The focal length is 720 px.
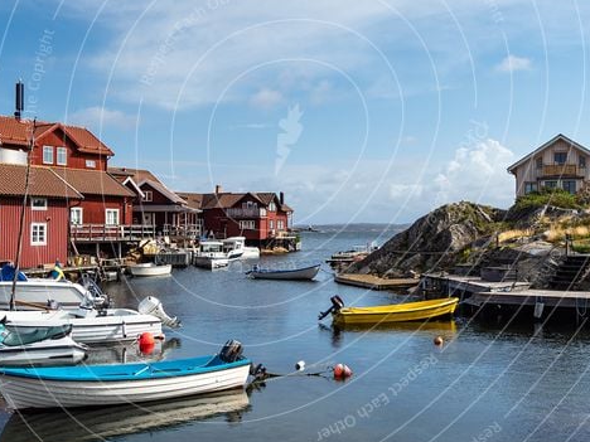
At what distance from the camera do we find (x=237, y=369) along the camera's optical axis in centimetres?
2275

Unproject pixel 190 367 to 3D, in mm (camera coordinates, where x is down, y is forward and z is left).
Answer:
(4540, 22728, 3247)

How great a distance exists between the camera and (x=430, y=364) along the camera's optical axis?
2749 centimetres

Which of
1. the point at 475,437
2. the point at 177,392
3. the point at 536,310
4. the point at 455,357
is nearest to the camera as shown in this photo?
the point at 475,437

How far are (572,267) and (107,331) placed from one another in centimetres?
2652

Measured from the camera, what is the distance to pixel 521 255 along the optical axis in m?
45.7

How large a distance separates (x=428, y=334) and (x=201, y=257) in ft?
142

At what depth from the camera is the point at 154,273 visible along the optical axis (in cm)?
6305

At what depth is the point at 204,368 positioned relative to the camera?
2194cm

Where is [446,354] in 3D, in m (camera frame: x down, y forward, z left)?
(5.39, 29.62, -6.15)

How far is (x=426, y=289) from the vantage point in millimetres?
50096

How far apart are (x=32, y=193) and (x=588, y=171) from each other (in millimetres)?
50312

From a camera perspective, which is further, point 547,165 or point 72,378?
point 547,165

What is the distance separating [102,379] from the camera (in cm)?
2057

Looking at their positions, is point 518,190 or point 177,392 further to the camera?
point 518,190

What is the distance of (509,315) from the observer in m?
39.7

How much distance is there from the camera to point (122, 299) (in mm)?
47748

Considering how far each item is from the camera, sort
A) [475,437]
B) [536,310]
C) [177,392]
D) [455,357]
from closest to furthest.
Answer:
1. [475,437]
2. [177,392]
3. [455,357]
4. [536,310]

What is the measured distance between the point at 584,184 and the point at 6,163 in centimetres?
5043

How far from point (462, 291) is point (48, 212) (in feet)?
94.6

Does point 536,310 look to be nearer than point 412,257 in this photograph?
Yes

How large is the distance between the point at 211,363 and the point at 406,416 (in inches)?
261

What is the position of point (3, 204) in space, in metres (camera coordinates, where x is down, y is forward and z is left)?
(-1.08, 46.64, 19.00)
